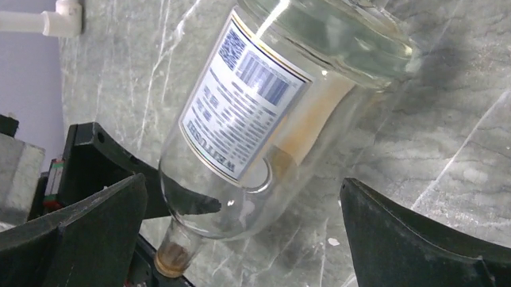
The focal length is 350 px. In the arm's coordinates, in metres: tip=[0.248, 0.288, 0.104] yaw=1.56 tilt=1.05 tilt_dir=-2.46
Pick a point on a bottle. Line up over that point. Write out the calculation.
Bottle: pixel (313, 55)
Going straight down, the gripper lands at: (357, 156)
Error right in the image ~ 0.022 m, after correcting for the viewing angle (in raw pixels, the point is left of the landing spot)
Error up in the image ~ 0.054 m
Image right, in the arm's axes = (cos(yaw), sin(yaw)) = (cos(1.56), sin(1.56)) = (0.011, 1.000)
Image up, in the arm's axes = (-sin(yaw), cos(yaw)) = (-1.000, 0.011)
Move = error right * image right + error up * image up = 0.022 * (0.011, 1.000) + 0.054 * (-1.000, 0.011) = (-0.054, 0.023) m
Target = tip + move = (0.248, 0.288) + (-0.054, 0.023) = (0.194, 0.311) m
Length of the move = sqrt((-0.054)**2 + 0.023**2) = 0.059 m
Already lined up (within 0.02 m)? 0.059 >= 0.02, so no
